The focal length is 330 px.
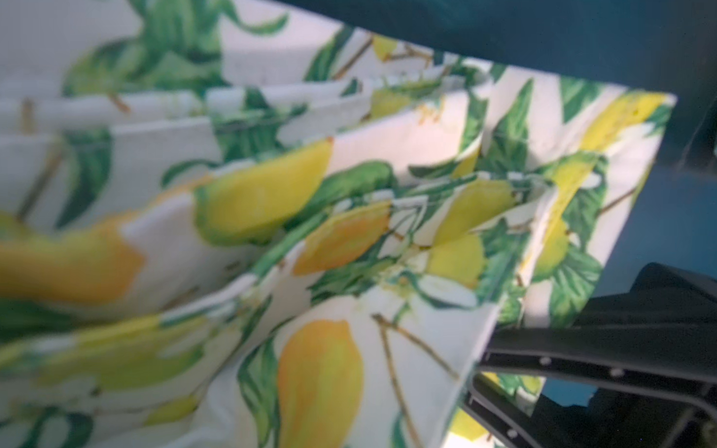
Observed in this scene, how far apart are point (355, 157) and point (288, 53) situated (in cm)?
2.3

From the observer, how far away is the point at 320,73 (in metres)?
0.066

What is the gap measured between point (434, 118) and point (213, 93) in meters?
0.049

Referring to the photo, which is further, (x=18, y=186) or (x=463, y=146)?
(x=463, y=146)

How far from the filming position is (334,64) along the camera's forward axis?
2.63 inches

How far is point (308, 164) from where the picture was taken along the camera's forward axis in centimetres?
6.7

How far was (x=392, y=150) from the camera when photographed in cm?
7.6

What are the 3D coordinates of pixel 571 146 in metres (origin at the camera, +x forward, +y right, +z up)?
(0.097, 0.062, 0.021)

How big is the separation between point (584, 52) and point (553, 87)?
1.7cm

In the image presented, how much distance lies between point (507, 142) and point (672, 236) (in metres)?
0.195

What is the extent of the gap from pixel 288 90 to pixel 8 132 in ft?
0.143

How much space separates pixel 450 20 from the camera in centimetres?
7.6

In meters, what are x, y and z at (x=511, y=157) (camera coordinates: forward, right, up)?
(0.091, 0.042, 0.017)

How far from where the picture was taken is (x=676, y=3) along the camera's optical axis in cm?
12.1

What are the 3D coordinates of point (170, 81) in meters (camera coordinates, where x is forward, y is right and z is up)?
(0.055, -0.032, 0.023)

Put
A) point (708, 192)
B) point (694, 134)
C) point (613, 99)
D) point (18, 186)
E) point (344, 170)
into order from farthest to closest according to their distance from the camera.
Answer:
point (708, 192) → point (694, 134) → point (613, 99) → point (344, 170) → point (18, 186)

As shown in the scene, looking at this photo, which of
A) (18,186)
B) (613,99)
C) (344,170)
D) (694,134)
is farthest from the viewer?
(694,134)

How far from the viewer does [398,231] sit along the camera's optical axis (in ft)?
0.262

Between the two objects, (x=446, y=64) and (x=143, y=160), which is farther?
(x=446, y=64)

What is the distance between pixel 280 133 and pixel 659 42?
0.476ft

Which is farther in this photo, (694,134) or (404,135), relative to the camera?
(694,134)

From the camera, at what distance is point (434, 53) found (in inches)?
3.02

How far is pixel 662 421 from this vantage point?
91mm
